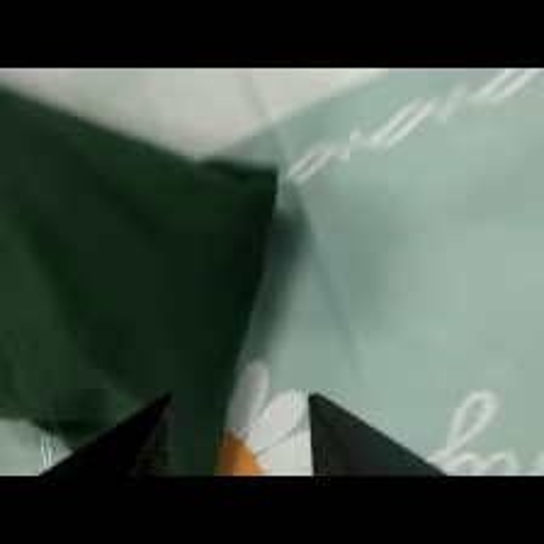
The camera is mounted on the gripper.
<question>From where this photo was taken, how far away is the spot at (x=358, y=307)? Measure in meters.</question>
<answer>0.203 meters</answer>
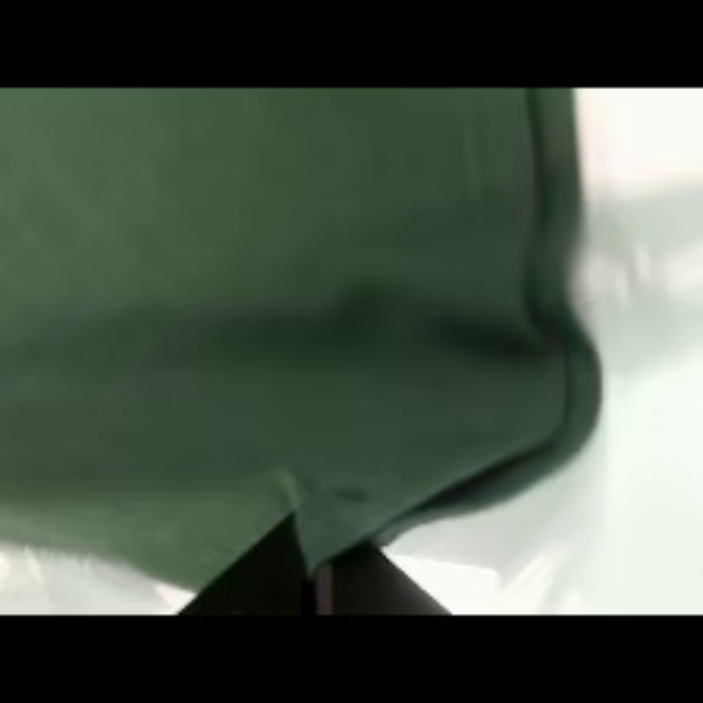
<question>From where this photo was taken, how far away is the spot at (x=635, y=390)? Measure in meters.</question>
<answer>0.188 meters</answer>
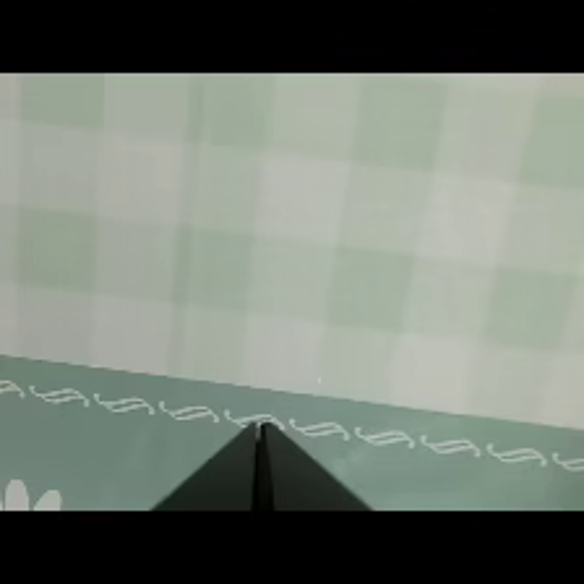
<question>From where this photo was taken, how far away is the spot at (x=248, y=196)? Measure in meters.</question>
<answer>0.303 meters</answer>
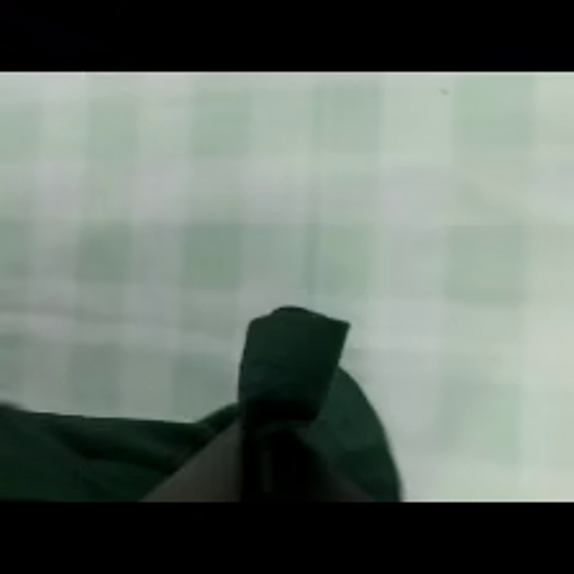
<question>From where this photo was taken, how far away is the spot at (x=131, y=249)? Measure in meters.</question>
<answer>0.390 meters</answer>
